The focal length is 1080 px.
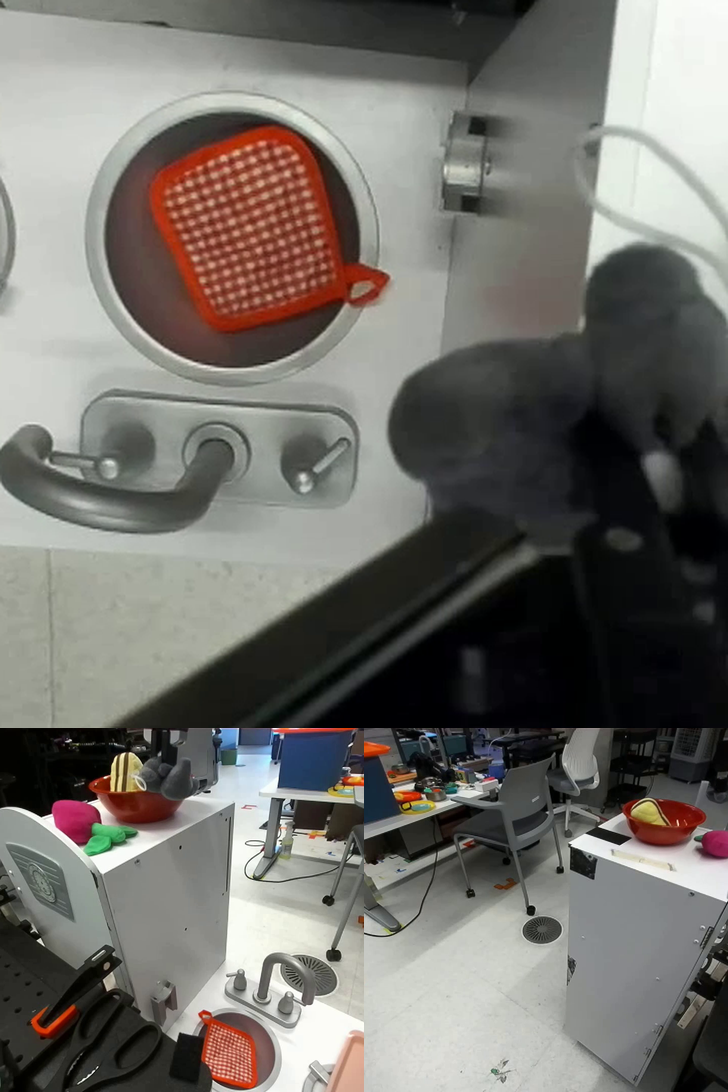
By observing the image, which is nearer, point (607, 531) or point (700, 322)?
point (607, 531)

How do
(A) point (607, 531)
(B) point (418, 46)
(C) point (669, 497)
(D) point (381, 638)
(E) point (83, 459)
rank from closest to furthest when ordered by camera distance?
1. (D) point (381, 638)
2. (A) point (607, 531)
3. (C) point (669, 497)
4. (E) point (83, 459)
5. (B) point (418, 46)

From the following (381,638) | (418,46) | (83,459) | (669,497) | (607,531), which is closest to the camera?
(381,638)

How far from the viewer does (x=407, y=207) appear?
2.024ft

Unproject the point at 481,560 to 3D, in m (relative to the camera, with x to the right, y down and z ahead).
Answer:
(0.013, 0.022, 0.118)

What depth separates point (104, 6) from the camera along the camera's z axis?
3.448 feet

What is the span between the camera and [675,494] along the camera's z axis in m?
0.15

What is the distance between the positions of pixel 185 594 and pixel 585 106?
0.96 metres

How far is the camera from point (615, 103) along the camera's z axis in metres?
0.24

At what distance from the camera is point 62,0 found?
105.2 centimetres

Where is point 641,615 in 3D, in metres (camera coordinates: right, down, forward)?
(0.027, 0.024, 0.103)

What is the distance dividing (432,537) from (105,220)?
0.53 m

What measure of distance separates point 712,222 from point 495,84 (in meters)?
0.26

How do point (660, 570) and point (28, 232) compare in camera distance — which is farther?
point (28, 232)

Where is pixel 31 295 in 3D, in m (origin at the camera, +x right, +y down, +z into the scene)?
(-0.185, -0.038, 0.631)

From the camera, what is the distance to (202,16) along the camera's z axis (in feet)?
3.44

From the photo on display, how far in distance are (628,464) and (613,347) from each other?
17 mm

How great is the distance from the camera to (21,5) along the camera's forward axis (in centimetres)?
105.4

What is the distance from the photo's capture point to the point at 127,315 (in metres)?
0.63

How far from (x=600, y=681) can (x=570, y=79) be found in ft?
0.73

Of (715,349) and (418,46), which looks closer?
(715,349)

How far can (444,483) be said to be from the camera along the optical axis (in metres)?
0.17

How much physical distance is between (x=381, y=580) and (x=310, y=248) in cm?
52.2
